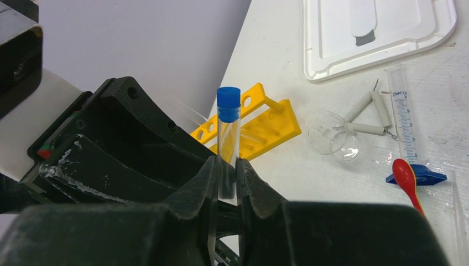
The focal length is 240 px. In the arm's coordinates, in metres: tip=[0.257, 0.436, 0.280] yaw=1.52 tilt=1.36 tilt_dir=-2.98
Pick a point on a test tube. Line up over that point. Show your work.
Test tube: at (228, 93)
Where the gripper would land: (367, 201)
Gap right in the image ≈ 0.026 m (as if seen from straight overhead; perspective puts the point's pixel left of the landing spot)
Gap up in the image ≈ 0.026 m
Image right, in the arm's axes = (cos(yaw), sin(yaw)) = (cos(1.52), sin(1.52)) = (0.051, 0.999)
Image up, in the arm's axes = (-sin(yaw), cos(yaw)) = (-0.999, 0.051)
Move = gap right * image right + gap up * image up = 0.026 * (0.051, 0.999) + 0.026 * (-0.999, 0.051) = (-0.025, 0.027) m
New position = tip + move = (0.257, 0.436) + (-0.025, 0.027) = (0.232, 0.463) m
Length of the move = sqrt((-0.025)^2 + 0.027^2) = 0.037 m
Lined up before the move (within 0.02 m)? 0.037 >= 0.02, so no
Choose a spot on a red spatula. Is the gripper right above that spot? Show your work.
Red spatula: at (402, 172)
Where the gripper would land: (367, 201)
Gap right in the image ≈ 0.058 m
Gap up in the image ≈ 0.021 m
Image right, in the arm's axes = (cos(yaw), sin(yaw)) = (cos(1.52), sin(1.52)) = (0.051, 0.999)
Image up, in the arm's axes = (-sin(yaw), cos(yaw)) = (-0.999, 0.051)
Move = gap right * image right + gap up * image up = 0.058 * (0.051, 0.999) + 0.021 * (-0.999, 0.051) = (-0.018, 0.059) m
New position = tip + move = (0.257, 0.436) + (-0.018, 0.059) = (0.239, 0.495) m
Length of the move = sqrt((-0.018)^2 + 0.059^2) = 0.062 m
Lined up (within 0.02 m)? 0.062 >= 0.02, so no
